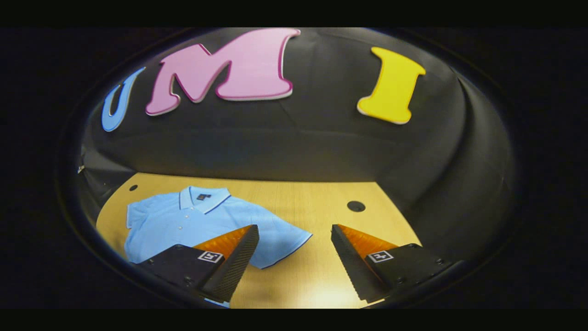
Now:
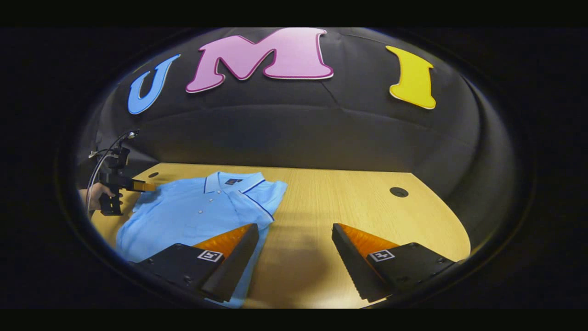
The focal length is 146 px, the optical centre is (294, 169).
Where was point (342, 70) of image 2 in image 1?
[304, 83]
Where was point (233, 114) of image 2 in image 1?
[195, 134]
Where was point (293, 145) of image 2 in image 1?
[254, 162]
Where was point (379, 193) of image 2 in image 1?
[337, 208]
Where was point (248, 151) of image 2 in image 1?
[214, 166]
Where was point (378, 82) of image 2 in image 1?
[345, 95]
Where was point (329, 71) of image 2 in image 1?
[287, 86]
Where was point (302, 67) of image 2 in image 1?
[257, 84]
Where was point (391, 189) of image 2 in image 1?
[349, 203]
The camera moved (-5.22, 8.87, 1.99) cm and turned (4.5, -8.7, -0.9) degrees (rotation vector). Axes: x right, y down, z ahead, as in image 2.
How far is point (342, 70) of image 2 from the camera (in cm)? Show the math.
Same point in image 1: (304, 83)
Lens distortion: too large to triangulate
Depth by eye ≈ 26.6 cm
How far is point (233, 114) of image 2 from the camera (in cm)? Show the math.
Same point in image 1: (195, 134)
Lens distortion: too large to triangulate
Depth by eye ≈ 36.0 cm
